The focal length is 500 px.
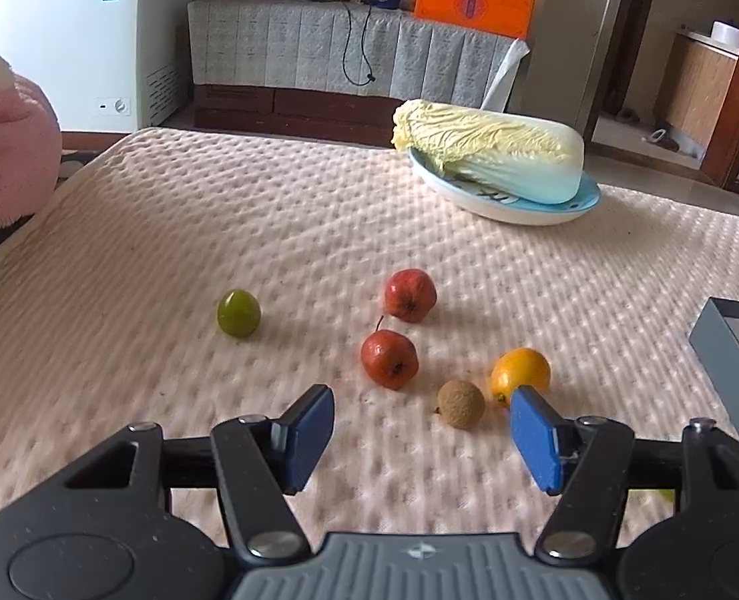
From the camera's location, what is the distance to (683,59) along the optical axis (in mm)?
2667

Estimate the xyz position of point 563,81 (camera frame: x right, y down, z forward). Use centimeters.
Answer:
(84.3, -97.2, 194.6)

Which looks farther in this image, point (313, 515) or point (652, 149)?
point (652, 149)

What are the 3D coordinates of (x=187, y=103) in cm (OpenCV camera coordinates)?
(-80.3, -82.8, 193.4)

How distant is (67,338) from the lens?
26.8cm

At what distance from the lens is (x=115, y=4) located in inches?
50.57

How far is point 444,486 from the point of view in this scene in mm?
227

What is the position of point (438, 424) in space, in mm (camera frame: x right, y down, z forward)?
(36, 66, 258)

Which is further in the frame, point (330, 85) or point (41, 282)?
point (330, 85)

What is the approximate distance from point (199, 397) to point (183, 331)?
0.177 feet

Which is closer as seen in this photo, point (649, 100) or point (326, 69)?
point (326, 69)

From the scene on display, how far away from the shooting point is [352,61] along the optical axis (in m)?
1.61

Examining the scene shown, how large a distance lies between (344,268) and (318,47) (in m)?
1.50

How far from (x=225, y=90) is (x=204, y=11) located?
12.68 inches

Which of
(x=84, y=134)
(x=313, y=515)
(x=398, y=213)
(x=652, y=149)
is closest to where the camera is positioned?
(x=313, y=515)

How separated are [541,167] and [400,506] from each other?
0.35 metres

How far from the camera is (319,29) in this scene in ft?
5.07

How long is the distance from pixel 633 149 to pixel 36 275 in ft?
9.35

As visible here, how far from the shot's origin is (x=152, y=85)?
1589 millimetres

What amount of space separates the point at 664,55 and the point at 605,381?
3.67m

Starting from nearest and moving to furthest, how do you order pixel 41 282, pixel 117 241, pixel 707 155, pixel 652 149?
pixel 41 282 → pixel 117 241 → pixel 707 155 → pixel 652 149

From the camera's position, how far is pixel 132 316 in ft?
0.95

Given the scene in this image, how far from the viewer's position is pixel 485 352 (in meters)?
0.31
